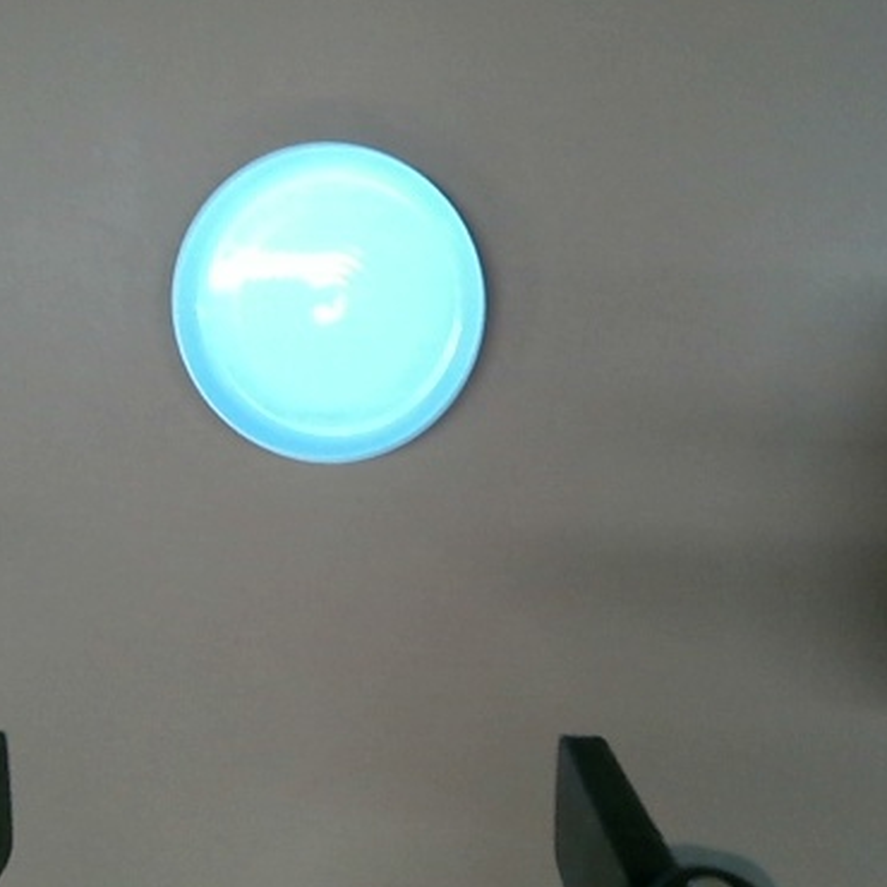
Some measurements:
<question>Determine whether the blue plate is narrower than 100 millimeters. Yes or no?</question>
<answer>no</answer>
